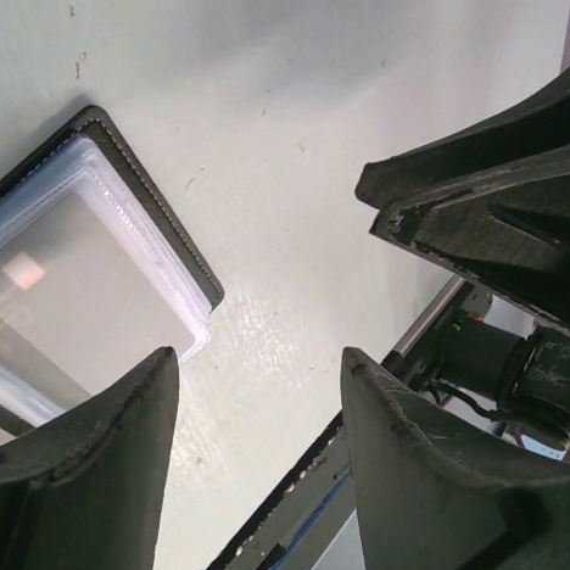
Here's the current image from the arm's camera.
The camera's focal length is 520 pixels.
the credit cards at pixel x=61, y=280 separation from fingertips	8 cm
